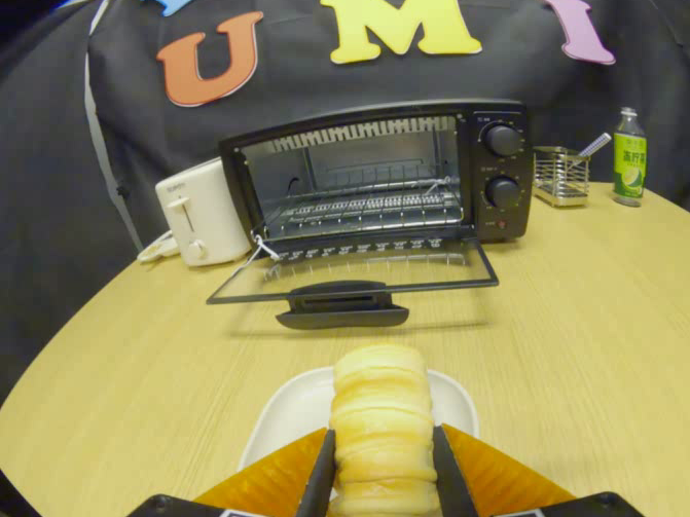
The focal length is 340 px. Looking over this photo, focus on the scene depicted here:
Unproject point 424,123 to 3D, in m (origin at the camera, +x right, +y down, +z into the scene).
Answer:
(0.073, -0.157, 0.307)

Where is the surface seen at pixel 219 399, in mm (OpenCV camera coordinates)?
(-102, 120, 229)

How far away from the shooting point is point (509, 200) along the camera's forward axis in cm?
32.1

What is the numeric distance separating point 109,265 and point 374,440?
101.6cm

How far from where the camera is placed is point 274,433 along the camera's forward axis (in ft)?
0.62

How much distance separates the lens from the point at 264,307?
34.7cm

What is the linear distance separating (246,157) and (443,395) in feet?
1.13

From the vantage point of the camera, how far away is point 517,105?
276mm

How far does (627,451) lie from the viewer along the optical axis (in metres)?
0.11

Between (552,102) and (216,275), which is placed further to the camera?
(552,102)

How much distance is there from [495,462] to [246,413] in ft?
0.59

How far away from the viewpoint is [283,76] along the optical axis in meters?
0.69

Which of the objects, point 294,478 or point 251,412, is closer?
point 294,478

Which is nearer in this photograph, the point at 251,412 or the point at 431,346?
the point at 251,412

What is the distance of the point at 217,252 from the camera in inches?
18.30

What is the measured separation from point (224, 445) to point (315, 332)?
138 mm

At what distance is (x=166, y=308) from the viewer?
0.40m

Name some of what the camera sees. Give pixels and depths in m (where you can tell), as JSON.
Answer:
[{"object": "pale ridged bread roll", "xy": [383, 432], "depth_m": 0.117}, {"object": "green-labelled bottle", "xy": [630, 159], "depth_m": 0.390}, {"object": "white plate", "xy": [281, 420], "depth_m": 0.198}, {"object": "wire basket", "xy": [560, 178]}, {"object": "black toaster oven", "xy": [378, 173], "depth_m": 0.552}, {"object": "white toaster", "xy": [200, 212], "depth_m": 0.434}]
